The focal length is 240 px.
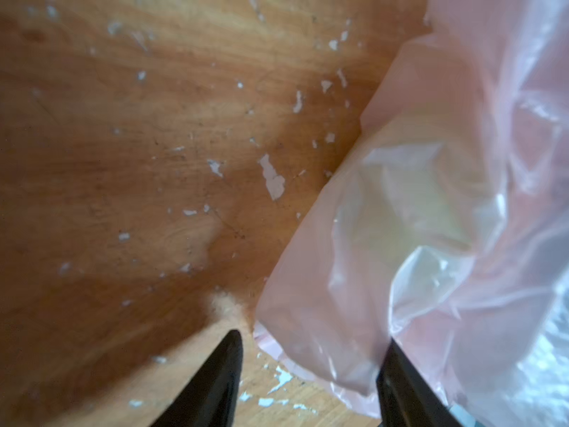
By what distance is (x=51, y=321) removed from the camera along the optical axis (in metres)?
0.08

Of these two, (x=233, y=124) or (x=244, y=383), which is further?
(x=244, y=383)

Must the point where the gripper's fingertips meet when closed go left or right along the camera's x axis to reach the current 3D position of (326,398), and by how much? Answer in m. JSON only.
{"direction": "right", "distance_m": 0.022}

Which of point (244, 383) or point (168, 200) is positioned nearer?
point (168, 200)

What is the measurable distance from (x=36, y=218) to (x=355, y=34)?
5.40 inches

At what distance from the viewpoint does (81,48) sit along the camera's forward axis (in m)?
0.07

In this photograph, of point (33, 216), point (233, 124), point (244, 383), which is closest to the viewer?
point (33, 216)

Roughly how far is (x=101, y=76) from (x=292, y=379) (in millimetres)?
158

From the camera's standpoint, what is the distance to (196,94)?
0.08m

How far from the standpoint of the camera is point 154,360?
0.10m

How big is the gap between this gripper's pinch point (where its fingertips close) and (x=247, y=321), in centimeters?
3.4

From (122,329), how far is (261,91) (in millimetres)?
96

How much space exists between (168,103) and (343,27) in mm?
84

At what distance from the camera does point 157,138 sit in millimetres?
82

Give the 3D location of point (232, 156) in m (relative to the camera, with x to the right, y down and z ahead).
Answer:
(-0.020, -0.021, 0.096)

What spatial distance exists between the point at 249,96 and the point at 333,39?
0.05 meters

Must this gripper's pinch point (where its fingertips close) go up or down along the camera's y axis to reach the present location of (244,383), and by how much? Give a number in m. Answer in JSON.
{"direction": "down", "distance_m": 0.032}

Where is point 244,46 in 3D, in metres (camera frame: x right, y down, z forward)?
(-0.014, -0.058, 0.088)

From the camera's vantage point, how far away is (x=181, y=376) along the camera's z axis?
0.350 ft

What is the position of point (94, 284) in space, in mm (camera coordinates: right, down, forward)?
(-60, 21, 83)

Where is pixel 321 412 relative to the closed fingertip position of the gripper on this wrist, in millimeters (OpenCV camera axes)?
(18, 81, 74)

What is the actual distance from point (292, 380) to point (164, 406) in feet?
0.23

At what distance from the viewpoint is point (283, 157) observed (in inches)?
4.20

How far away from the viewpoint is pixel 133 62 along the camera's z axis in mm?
74

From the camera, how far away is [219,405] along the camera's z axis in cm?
8.1

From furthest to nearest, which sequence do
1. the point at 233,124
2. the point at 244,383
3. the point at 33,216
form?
the point at 244,383, the point at 233,124, the point at 33,216
